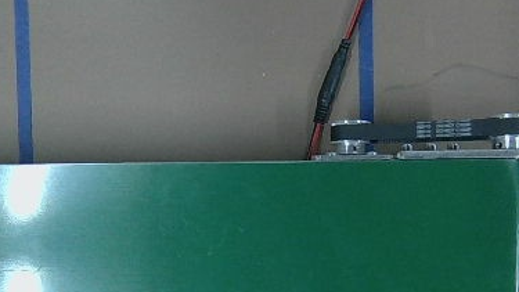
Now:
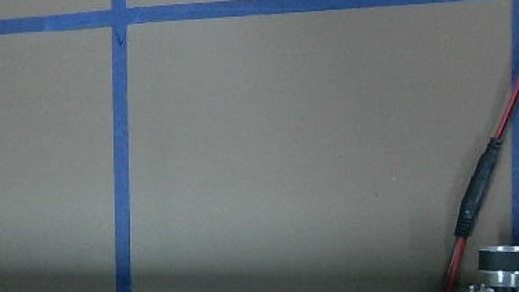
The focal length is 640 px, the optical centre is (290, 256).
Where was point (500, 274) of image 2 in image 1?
[346, 143]
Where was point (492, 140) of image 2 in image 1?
[342, 41]
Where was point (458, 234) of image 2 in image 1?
[317, 120]
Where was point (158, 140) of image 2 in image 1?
[56, 38]
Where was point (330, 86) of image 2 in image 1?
out of view
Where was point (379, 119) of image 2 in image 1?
[251, 23]
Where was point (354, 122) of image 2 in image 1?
[230, 25]
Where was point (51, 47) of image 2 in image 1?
out of view
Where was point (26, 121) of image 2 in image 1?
out of view
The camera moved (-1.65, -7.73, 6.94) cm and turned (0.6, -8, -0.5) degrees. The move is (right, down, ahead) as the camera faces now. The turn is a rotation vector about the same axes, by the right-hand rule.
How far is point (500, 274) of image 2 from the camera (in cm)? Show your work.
In image 1: (346, 143)
Lens distortion: small
Without the rotation = (346, 143) rotated by (-0.6, 8, 0.5) degrees = (439, 148)
Shift in y = 148 − 274 = -126 px
Pixels from centre = 148 − 256 = -108 px
Depth = (focal length × move down − pixels from centre × move ahead) / shift = (640 × (-7.73) − (-108) × 6.94) / (-126) = (-4947.2 − (-749.52)) / (-126) = -4197.68 / (-126) = 33.3 cm
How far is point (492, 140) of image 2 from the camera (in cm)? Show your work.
In image 1: (342, 41)
Lens distortion: small
Without the rotation = (342, 41) rotated by (-0.6, 8, 0.5) degrees = (435, 45)
Shift in y = 45 − 140 = -95 px
Pixels from centre = 45 − 256 = -211 px
Depth = (focal length × move down − pixels from centre × move ahead) / shift = (640 × (-7.73) − (-211) × 6.94) / (-95) = (-4947.2 − (-1464.34)) / (-95) = -3482.86 / (-95) = 36.7 cm
